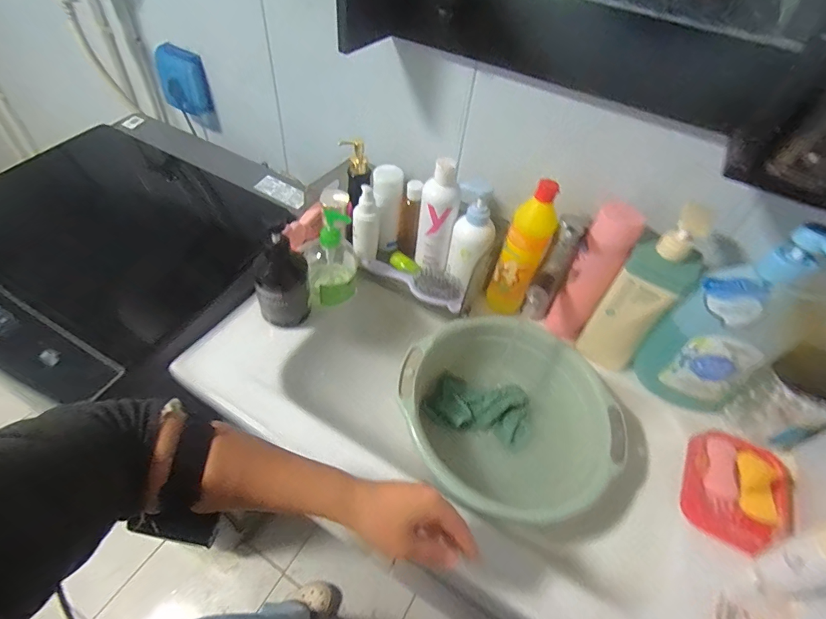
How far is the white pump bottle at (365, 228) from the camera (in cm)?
68.4
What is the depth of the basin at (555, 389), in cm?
62.4
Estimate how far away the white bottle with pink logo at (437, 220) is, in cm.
66.9
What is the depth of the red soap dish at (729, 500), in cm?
52.9
